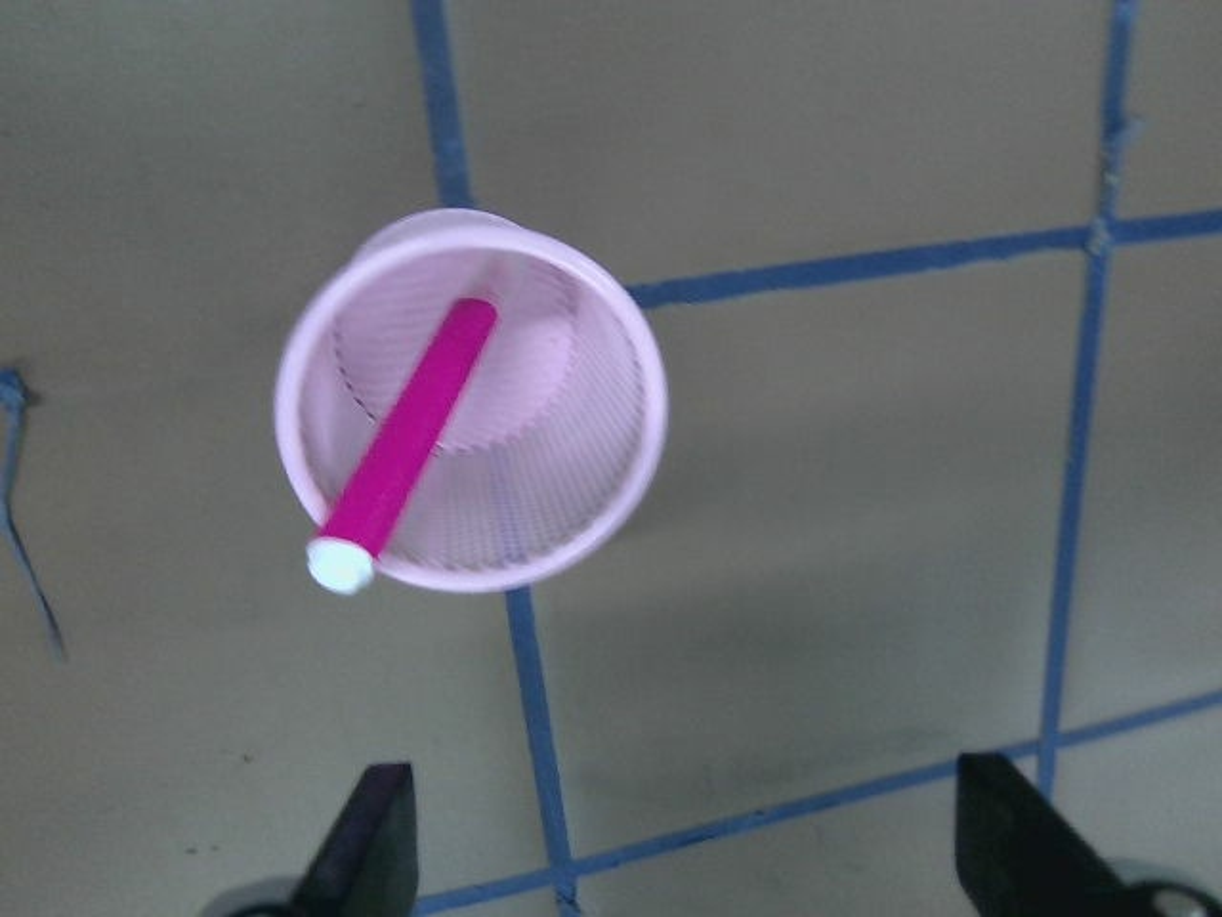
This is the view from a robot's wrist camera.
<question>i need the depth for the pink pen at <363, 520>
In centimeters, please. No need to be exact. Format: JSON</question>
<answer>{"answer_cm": 21}</answer>
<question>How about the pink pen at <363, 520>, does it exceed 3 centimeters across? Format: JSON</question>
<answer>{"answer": false}</answer>
